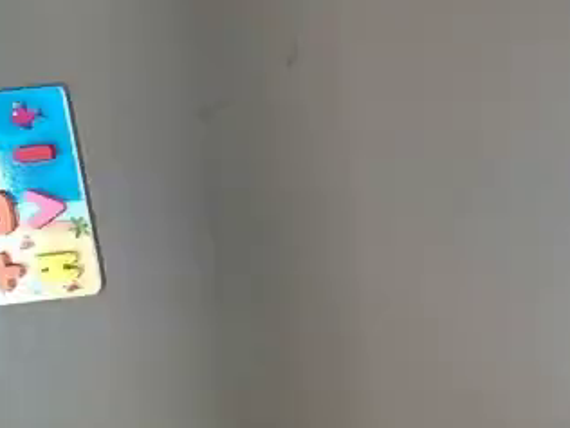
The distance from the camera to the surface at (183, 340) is 63.3 cm.
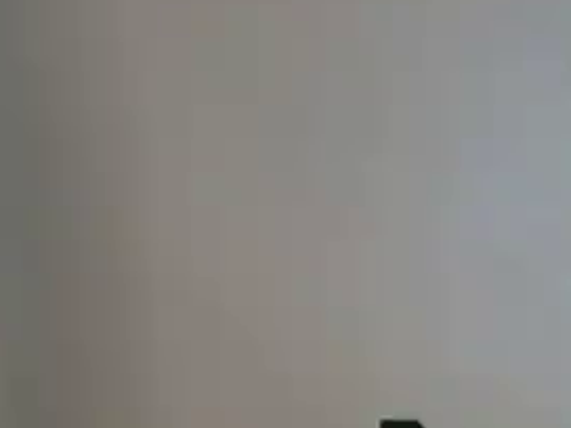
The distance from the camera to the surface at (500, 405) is 66.9 cm.
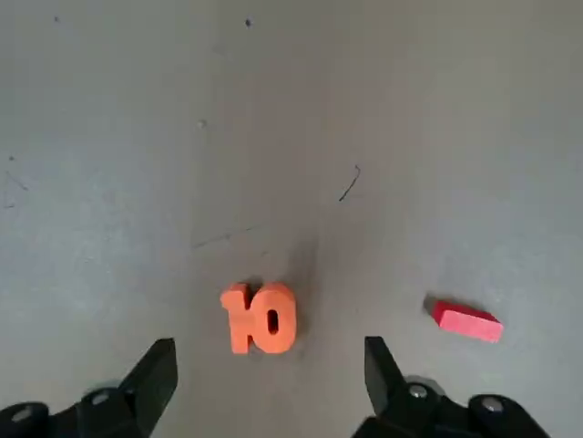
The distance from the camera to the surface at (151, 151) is 19.3 cm.
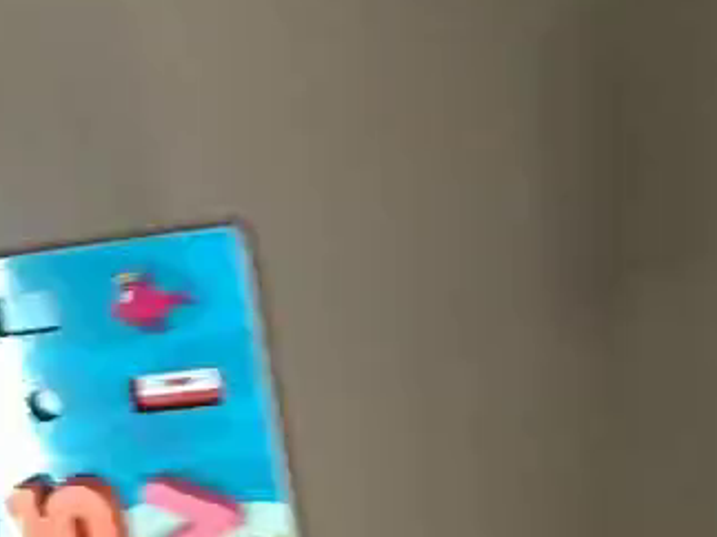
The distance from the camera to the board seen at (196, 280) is 28.4 cm.
